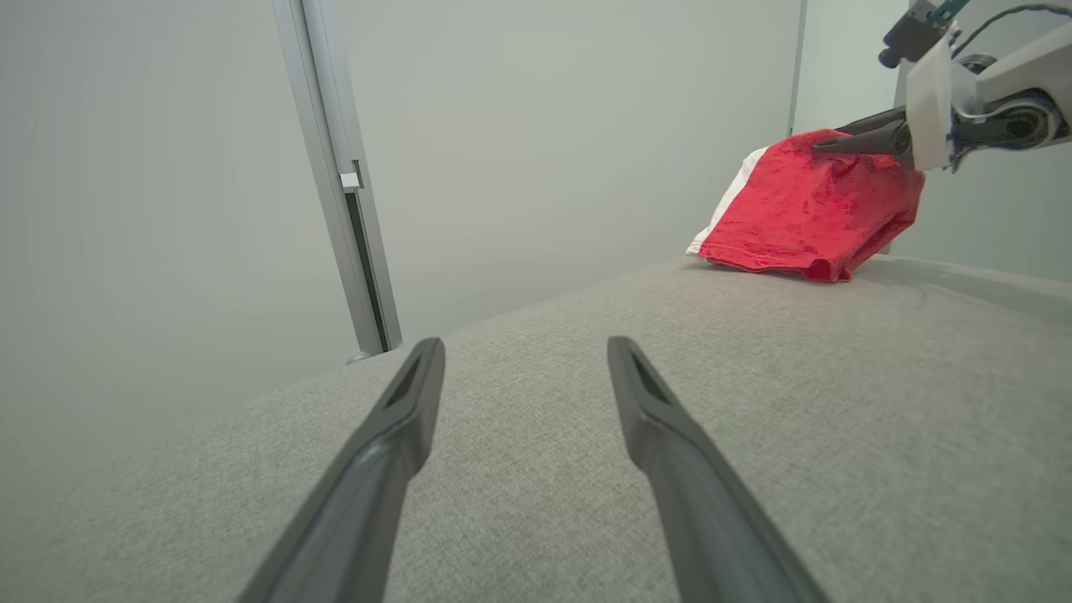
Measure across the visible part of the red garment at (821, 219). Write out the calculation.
Real size ~ 14.8 cm
Edges: (746, 183), (881, 248)
Apparent size = sqrt((881 - 746)**2 + (248 - 183)**2) = 150 px
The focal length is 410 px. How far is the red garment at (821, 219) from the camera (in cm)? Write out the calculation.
Depth = focal length * real size / apparent size = 410 * 14.8 / 150 = 40.5 cm
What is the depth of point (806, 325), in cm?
30.4
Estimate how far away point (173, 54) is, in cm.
40.0
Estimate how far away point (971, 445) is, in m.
0.172
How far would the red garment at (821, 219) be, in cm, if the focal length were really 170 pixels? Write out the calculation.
Depth = focal length * real size / apparent size = 170 * 14.8 / 150 = 16.8 cm
